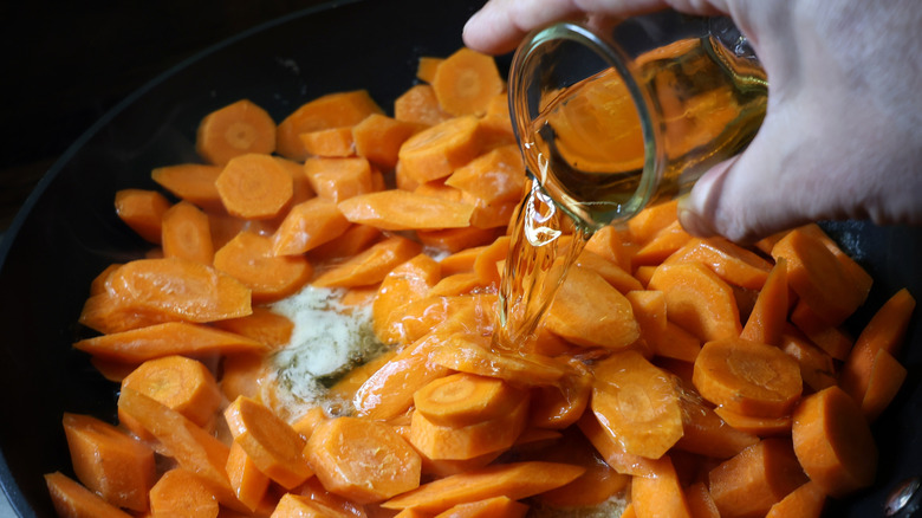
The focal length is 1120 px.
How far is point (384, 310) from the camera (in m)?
0.35
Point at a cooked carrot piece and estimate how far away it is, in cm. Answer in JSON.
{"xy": [487, 485], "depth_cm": 28.6}
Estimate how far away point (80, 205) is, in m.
0.36
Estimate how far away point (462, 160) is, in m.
0.37
